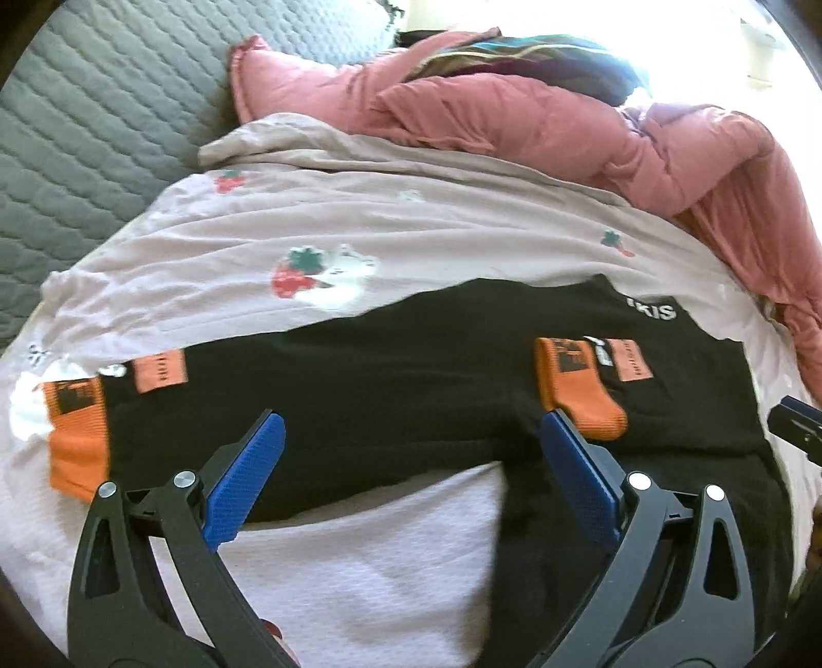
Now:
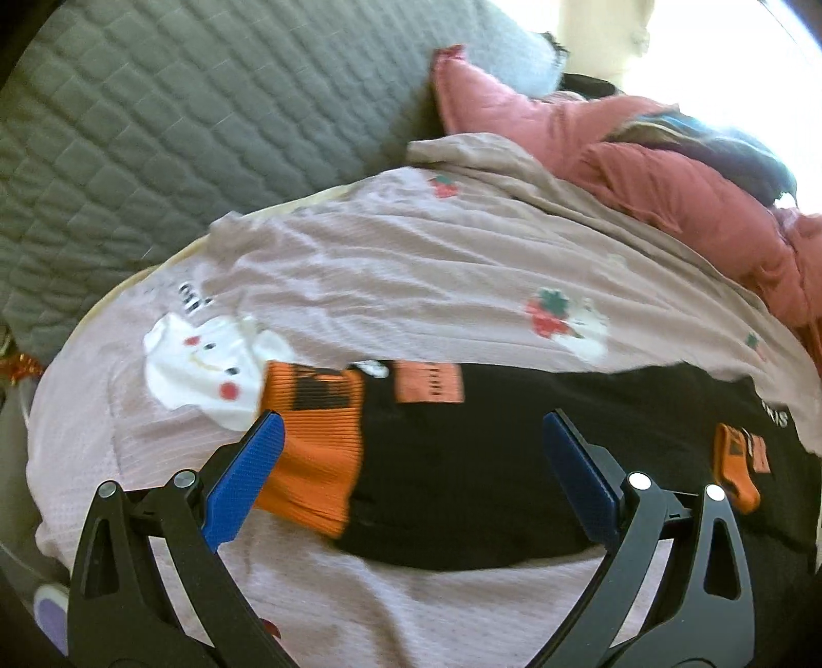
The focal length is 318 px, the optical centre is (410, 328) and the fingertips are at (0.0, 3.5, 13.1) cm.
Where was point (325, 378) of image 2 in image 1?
[74, 386]
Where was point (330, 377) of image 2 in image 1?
[77, 384]
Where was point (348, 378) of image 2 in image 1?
[91, 382]
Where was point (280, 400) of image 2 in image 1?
[51, 410]
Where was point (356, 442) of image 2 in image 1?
[103, 430]
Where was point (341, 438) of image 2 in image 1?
[93, 428]
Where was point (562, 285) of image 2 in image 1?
[321, 240]
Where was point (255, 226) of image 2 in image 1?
[65, 278]
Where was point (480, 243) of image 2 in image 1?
[241, 226]
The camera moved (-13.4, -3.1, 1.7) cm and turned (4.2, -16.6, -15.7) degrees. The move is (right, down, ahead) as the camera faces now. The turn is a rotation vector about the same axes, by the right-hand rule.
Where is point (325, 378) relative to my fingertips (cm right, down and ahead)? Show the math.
Same point in image 1: (74, 386)
Lens distortion: too large to triangulate
Depth by eye ≈ 14.8 cm
Right of the camera ≈ -4.1 cm
Down from the camera ≈ 2.4 cm
From the fingertips = (right, down, depth) − fingertips = (-4.1, 2.4, 14.8) − (0.0, 3.5, 13.1) = (-4.1, -1.1, 1.7) cm
Would the fingertips close on that exact spot? no
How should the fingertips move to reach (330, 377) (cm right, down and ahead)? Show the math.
Same point in image 1: (77, 384)
Lens distortion: too large to triangulate
Depth by eye ≈ 15.0 cm
Right of the camera ≈ -3.9 cm
Down from the camera ≈ 2.4 cm
From the fingertips = (right, down, depth) − fingertips = (-3.9, 2.4, 15.0) − (0.0, 3.5, 13.1) = (-3.9, -1.1, 1.9) cm
Would the fingertips close on that exact spot? no
